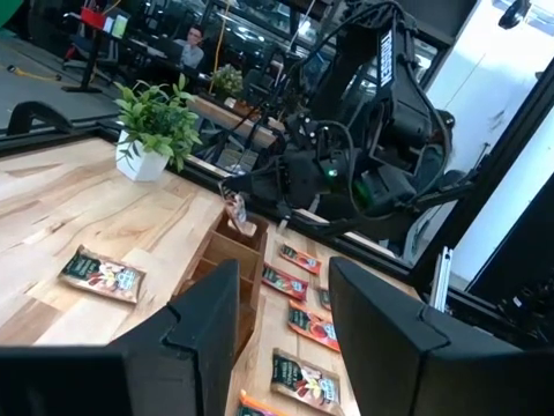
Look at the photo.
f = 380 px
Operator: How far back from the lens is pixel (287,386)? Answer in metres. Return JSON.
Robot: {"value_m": 0.349}
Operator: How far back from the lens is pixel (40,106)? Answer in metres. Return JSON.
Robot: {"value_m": 0.604}
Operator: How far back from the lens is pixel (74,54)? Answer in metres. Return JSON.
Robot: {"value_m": 4.056}
